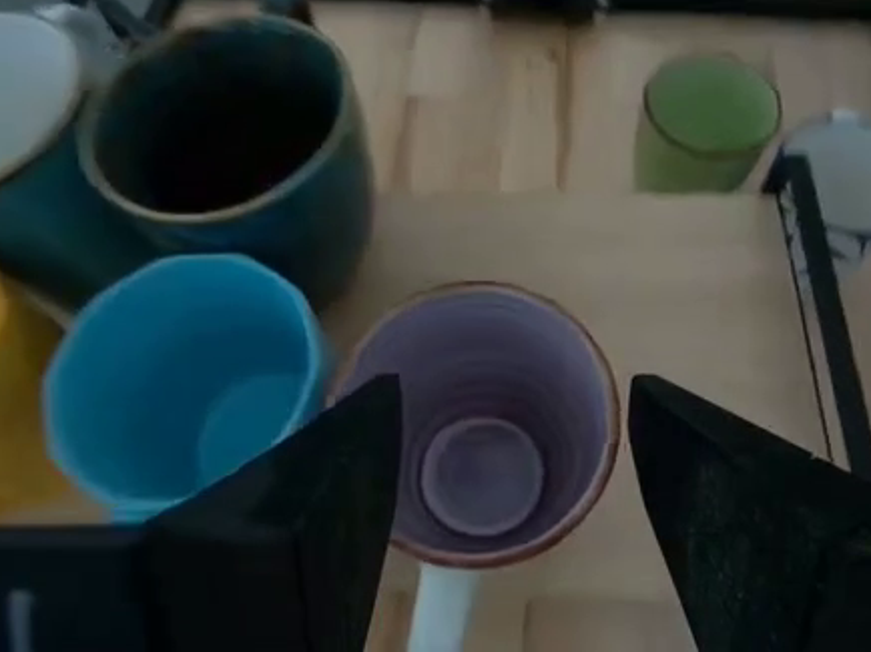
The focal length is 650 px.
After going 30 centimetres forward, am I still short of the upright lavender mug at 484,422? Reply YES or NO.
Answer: NO
